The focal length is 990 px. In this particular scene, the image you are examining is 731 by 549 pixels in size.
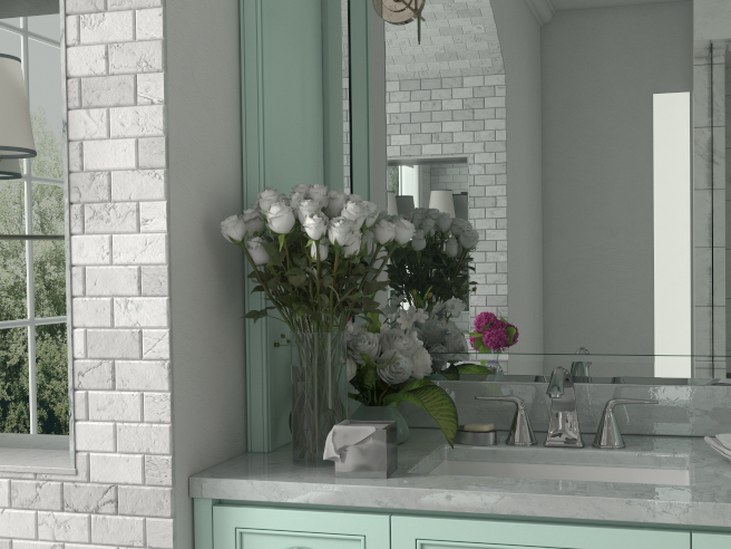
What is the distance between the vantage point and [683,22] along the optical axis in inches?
99.1

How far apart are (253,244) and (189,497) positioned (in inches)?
22.4

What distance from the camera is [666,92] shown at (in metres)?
2.53

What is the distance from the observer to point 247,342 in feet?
7.98

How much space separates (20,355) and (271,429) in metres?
0.63

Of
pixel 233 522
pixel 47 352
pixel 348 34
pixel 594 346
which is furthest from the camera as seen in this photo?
pixel 348 34

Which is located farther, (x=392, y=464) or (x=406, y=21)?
(x=406, y=21)

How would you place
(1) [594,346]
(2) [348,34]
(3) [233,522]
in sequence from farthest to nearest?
(2) [348,34], (1) [594,346], (3) [233,522]

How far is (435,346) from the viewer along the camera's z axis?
8.98 ft

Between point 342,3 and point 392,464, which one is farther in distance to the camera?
point 342,3

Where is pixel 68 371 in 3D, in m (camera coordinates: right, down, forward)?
(-0.64, 0.21, 2.17)

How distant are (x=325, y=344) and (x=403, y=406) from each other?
59cm

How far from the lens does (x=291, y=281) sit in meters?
2.19

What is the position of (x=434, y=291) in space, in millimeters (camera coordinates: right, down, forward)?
(191, 48, 2733)

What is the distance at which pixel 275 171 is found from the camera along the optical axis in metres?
2.49

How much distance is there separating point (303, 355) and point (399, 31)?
1.03 meters

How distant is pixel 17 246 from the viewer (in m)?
2.43

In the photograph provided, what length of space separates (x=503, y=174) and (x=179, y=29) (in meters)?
0.96

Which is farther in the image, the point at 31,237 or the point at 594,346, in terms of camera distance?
the point at 594,346

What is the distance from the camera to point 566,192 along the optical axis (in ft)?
8.58

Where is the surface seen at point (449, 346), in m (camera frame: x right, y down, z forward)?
(0.23, 0.20, 2.72)

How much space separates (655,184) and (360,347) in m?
0.88

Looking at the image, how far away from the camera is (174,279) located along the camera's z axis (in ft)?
6.95
